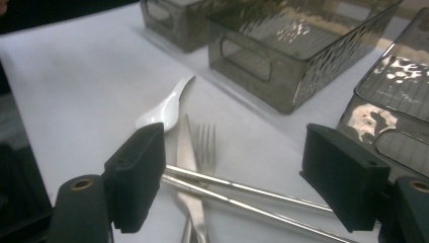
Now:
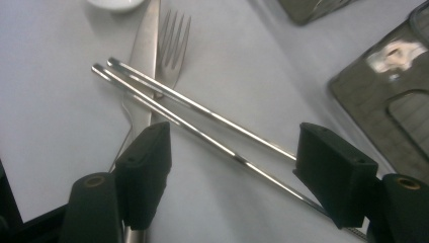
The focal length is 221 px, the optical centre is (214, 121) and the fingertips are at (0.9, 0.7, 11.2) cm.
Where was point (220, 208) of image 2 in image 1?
out of view
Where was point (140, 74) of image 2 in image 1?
[185, 171]
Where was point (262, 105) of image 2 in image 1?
[283, 175]
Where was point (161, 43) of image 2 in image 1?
[195, 146]
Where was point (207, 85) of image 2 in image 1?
[237, 169]
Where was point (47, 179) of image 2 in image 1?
out of view
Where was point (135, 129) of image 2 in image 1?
[191, 218]
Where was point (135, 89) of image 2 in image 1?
[184, 183]
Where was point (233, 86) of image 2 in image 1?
[256, 166]
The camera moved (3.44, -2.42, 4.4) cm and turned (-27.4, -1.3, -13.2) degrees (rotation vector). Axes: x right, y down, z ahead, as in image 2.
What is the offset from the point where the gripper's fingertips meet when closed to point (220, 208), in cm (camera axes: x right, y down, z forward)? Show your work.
Match in image 1: out of view, so can't triangulate
Depth ≈ 15.1 cm
Right of the camera = (x - centre x) × depth / focal length = (220 - 214) × 15.1 / 221 = 0.4 cm
Down from the camera = (y - centre y) × depth / focal length = (208 - 121) × 15.1 / 221 = 5.9 cm
Offset = (right, down, depth) - fingertips = (0.4, 5.9, 15.1) - (0.9, 0.7, 11.2) = (-0.5, 5.2, 3.9) cm
Between the fingers? no
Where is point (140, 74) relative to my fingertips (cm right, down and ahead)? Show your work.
Match in image 1: (185, 171)
Lens distortion: small
Corrected for the turn = (185, 171) rotated by (27.4, 1.3, 13.2) degrees = (191, 57)
Parallax in x = 191 - 140 = 51 px
Pixels from centre = 191 - 214 = -23 px
Depth = (focal length × move right - pixels from centre × move ahead) / parallax = (221 × 3.44 - (-23) × 4.4) / 51 = (760.24 - (-101.2)) / 51 = 861.44 / 51 = 16.9 cm
Right of the camera = (x - centre x) × depth / focal length = (140 - 214) × 16.9 / 221 = -5.7 cm
Down from the camera = (y - centre y) × depth / focal length = (74 - 121) × 16.9 / 221 = -3.6 cm
Offset = (right, down, depth) - fingertips = (-5.7, -3.6, 16.9) - (0.9, 0.7, 11.2) = (-6.6, -4.3, 5.7) cm
Between the fingers? no
